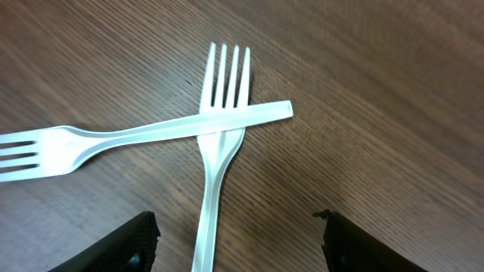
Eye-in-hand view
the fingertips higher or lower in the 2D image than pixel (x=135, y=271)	Higher
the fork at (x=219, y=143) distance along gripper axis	0.049 meters
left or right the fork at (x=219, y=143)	Left
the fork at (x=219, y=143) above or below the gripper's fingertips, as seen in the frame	Above
